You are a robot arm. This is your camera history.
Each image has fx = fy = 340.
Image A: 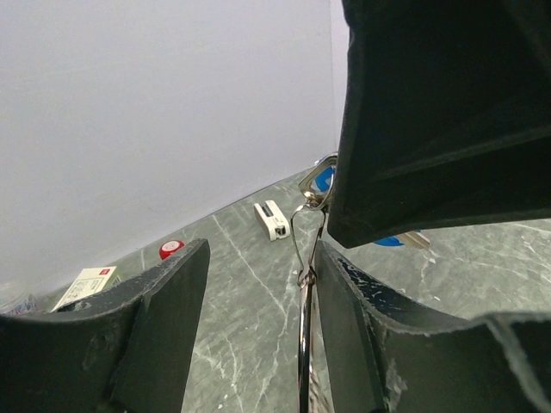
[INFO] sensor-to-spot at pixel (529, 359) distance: 0.03 metres
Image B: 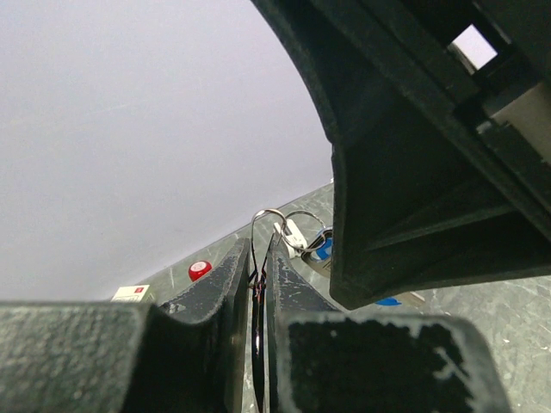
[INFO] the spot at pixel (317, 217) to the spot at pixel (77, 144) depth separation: 0.19 metres
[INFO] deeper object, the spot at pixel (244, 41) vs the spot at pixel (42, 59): the spot at pixel (244, 41)
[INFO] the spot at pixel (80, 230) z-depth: 0.56 metres
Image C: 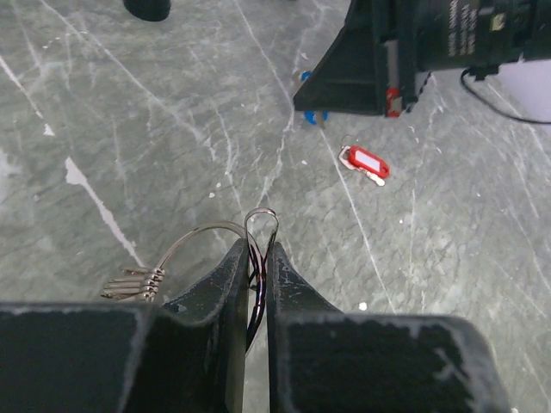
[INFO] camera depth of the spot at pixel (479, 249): 0.34 metres
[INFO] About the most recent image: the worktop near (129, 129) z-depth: 0.25 metres
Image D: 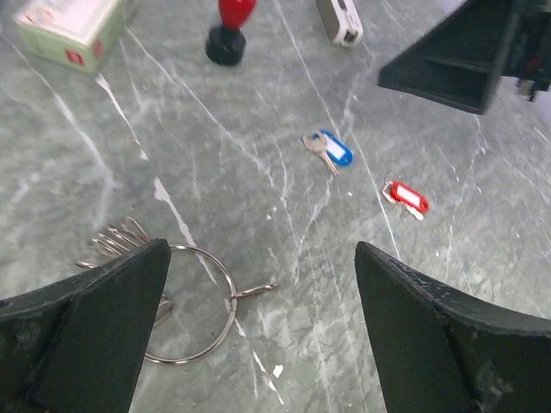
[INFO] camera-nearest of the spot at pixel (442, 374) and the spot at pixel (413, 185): the spot at pixel (442, 374)
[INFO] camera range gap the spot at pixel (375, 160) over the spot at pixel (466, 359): 0.31 metres
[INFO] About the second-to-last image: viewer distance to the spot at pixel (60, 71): 0.25 metres
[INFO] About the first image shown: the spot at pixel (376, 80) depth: 0.07 metres
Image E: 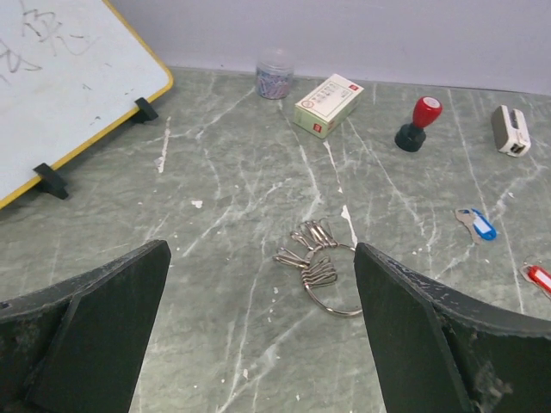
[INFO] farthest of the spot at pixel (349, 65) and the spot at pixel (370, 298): the spot at pixel (349, 65)
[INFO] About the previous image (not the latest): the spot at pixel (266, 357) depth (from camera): 0.24 metres
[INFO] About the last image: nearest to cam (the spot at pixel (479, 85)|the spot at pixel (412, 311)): the spot at pixel (412, 311)
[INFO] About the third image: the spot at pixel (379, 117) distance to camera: 0.37 metres
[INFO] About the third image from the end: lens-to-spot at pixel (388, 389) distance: 0.03 metres
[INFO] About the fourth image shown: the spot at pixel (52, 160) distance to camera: 0.25 metres
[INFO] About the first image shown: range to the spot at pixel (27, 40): 0.43 metres
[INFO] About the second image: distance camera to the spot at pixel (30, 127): 0.48 metres
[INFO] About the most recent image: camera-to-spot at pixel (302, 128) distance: 0.50 metres
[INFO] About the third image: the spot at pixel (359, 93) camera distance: 0.25 metres
